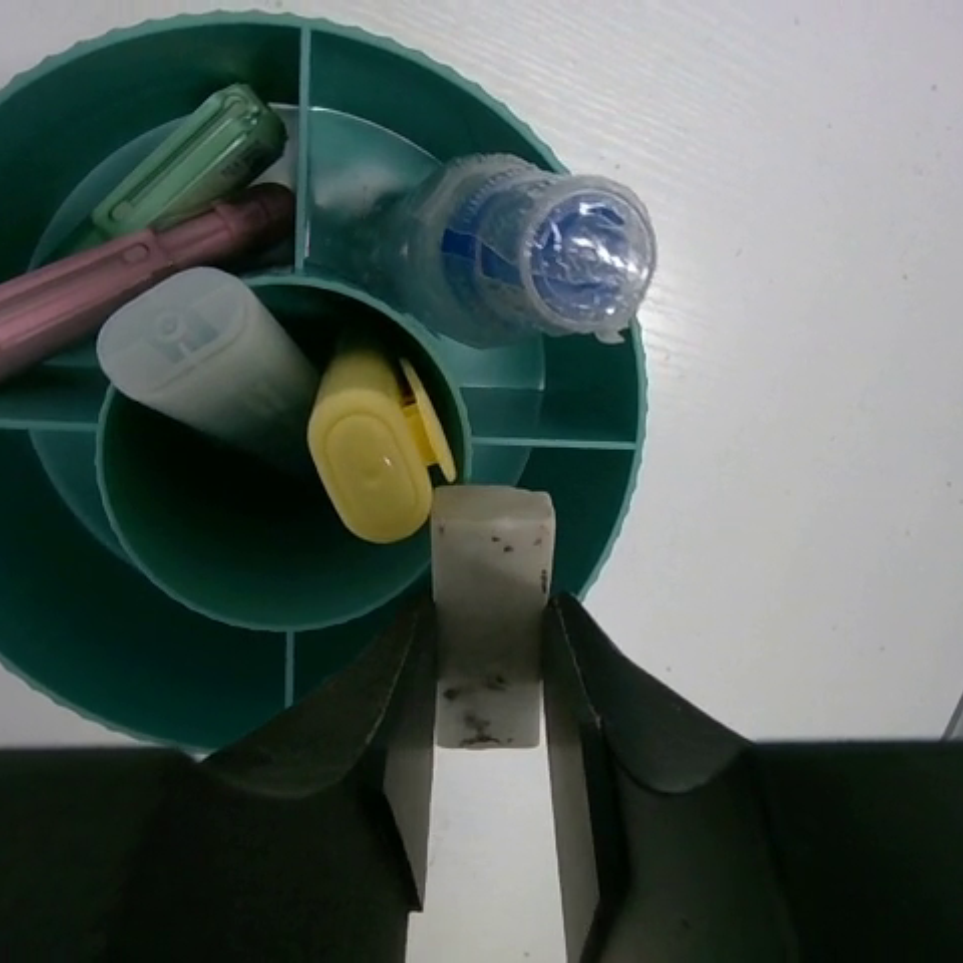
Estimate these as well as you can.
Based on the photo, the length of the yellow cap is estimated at 3 cm.
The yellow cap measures 2 cm across.
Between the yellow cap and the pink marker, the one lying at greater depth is the pink marker.
